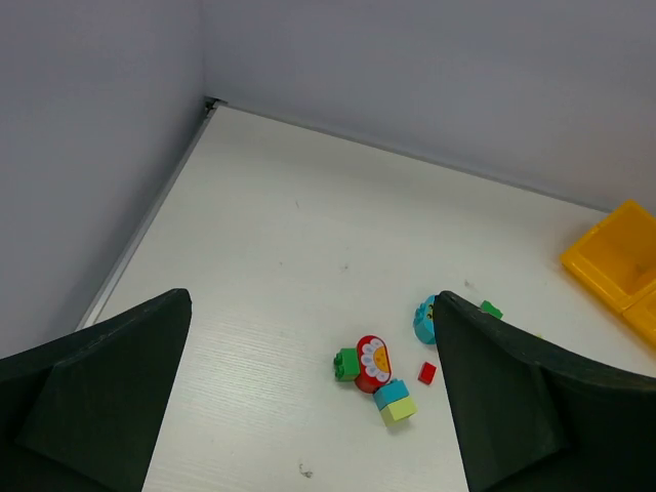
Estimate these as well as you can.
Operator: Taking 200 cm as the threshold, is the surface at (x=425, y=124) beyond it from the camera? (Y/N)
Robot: N
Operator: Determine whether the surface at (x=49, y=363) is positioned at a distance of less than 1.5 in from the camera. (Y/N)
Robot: N
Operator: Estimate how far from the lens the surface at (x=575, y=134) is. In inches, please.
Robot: 27.4 in
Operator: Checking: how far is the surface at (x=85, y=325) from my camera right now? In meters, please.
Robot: 0.483 m
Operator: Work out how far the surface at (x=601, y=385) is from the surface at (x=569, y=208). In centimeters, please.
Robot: 81.9 cm
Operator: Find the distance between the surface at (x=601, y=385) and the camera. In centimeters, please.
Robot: 6.1 cm
